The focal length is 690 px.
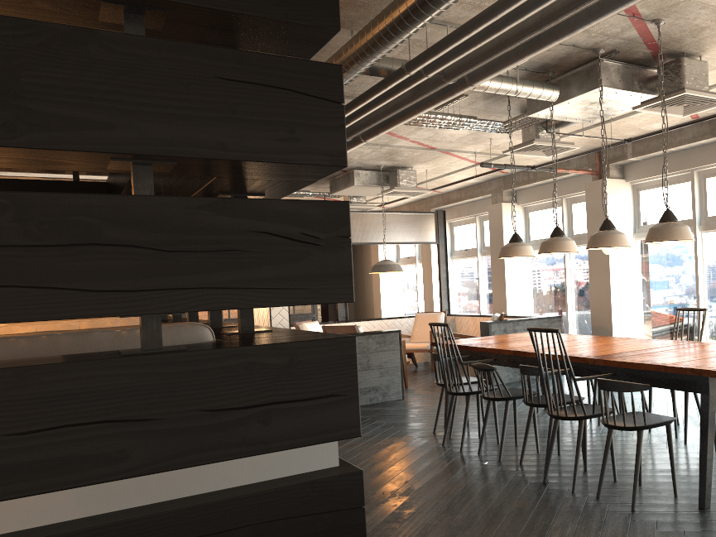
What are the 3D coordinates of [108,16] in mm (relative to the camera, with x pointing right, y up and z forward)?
(-605, 643, 2065)

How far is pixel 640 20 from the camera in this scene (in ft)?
14.7

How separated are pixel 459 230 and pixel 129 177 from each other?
32.0 ft

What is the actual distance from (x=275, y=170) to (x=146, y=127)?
345mm

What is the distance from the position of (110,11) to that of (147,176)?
16.5 inches

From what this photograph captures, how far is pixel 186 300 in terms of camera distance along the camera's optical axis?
1921 mm

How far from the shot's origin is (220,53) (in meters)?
1.97

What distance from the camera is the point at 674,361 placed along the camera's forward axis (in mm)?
3837

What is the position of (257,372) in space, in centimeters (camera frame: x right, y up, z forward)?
(-25, -28, 197)

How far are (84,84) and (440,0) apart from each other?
2235 millimetres

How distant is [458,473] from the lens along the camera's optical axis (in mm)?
4821

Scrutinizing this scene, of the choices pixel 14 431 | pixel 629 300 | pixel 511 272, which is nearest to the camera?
pixel 14 431

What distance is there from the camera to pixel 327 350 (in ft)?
6.66

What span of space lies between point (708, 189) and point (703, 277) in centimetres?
110

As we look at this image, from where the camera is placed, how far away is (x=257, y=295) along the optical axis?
1975 millimetres

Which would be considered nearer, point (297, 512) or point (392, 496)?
point (297, 512)

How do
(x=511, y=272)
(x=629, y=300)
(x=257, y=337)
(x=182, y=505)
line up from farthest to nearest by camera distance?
(x=511, y=272) → (x=629, y=300) → (x=257, y=337) → (x=182, y=505)

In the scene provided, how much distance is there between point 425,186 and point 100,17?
1063 centimetres

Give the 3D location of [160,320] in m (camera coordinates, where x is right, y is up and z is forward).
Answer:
(-0.48, -0.14, 2.02)

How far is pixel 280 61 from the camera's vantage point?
79.6 inches

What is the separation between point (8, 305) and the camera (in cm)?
181

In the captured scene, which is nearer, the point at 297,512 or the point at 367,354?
the point at 297,512

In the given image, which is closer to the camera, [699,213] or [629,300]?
[699,213]
